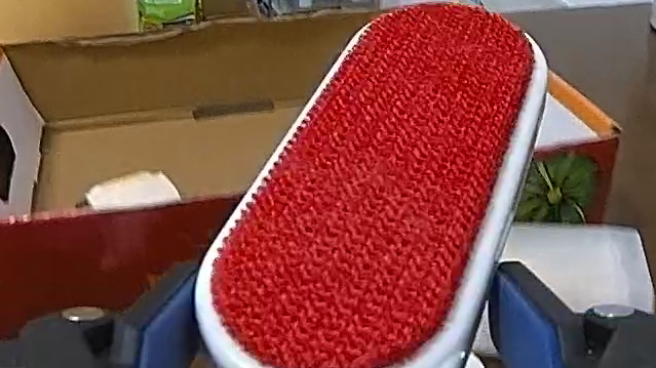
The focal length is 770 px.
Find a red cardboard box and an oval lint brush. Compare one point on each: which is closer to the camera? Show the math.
Red cardboard box: at (197, 107), depth ≈ 53.8 cm
Oval lint brush: at (340, 292), depth ≈ 13.1 cm
Compare the depths: 13.1 < 53.8
Closer to the camera: oval lint brush
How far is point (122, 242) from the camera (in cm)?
30.9
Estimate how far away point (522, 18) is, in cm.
75.8
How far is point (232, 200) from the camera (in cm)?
31.6
